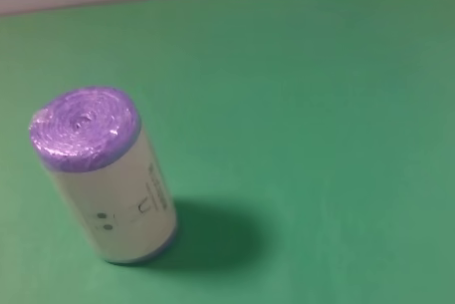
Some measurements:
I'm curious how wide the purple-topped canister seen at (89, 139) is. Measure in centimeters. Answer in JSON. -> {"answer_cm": 6.1}
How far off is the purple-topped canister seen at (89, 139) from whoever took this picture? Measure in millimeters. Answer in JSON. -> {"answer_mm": 349}
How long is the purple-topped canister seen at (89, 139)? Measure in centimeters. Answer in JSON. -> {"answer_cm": 12.5}
